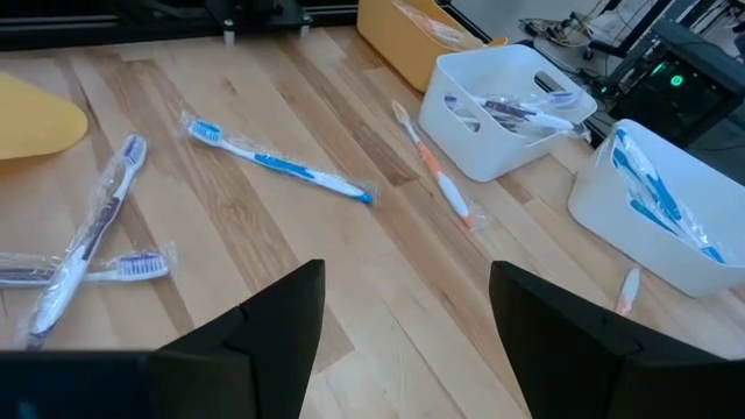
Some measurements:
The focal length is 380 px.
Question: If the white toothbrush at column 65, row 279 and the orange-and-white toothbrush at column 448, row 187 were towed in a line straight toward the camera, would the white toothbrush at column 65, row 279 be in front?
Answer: yes

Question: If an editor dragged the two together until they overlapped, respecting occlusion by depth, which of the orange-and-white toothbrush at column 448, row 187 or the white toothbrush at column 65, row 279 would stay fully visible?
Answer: the white toothbrush

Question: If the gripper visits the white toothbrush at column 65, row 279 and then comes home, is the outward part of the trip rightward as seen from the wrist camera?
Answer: no

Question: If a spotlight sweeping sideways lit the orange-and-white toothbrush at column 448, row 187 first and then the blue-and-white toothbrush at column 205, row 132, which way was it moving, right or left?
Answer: left

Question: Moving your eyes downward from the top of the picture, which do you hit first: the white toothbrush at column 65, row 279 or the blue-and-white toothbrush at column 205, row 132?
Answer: the blue-and-white toothbrush

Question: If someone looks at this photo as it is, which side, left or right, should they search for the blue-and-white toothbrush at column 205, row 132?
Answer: left

